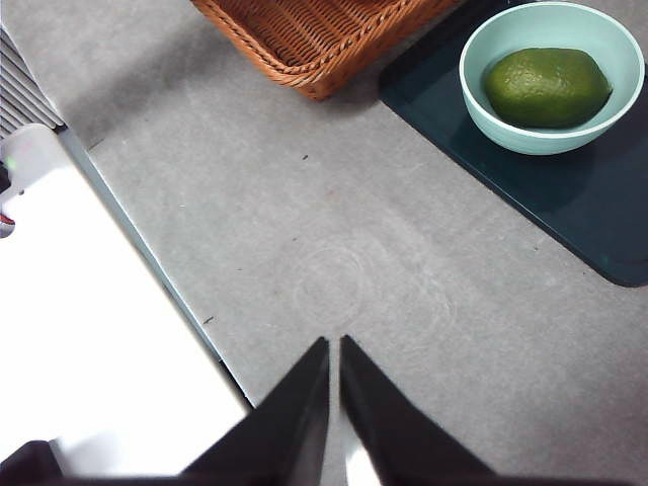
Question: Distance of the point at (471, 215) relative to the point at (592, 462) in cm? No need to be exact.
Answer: approximately 18 cm

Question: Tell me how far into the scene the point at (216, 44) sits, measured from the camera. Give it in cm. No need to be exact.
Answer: approximately 47 cm

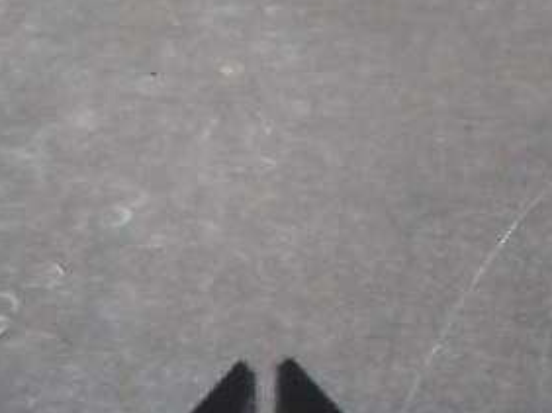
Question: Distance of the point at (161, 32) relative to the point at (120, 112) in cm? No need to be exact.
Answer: approximately 9 cm

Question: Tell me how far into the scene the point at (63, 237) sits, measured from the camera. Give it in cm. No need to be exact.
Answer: approximately 34 cm

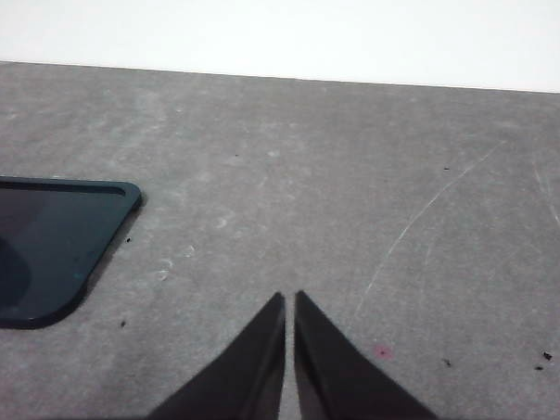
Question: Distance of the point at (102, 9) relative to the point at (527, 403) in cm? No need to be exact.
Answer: approximately 71 cm

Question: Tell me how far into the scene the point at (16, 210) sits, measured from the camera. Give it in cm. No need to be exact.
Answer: approximately 35 cm

